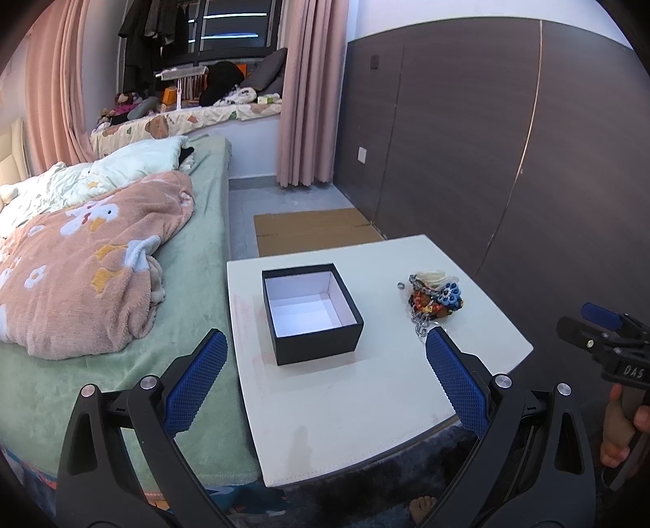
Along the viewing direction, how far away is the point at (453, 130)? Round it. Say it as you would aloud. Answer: Seventy-eight centimetres
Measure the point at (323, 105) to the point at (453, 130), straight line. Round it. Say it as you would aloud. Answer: One hundred seven centimetres
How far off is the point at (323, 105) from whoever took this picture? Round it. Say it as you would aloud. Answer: One hundred fifty-two centimetres
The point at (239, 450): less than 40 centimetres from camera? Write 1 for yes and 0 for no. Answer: 1
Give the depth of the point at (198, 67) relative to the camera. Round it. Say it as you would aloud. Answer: One hundred twenty centimetres
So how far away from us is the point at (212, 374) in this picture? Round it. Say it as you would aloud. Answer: Nine centimetres
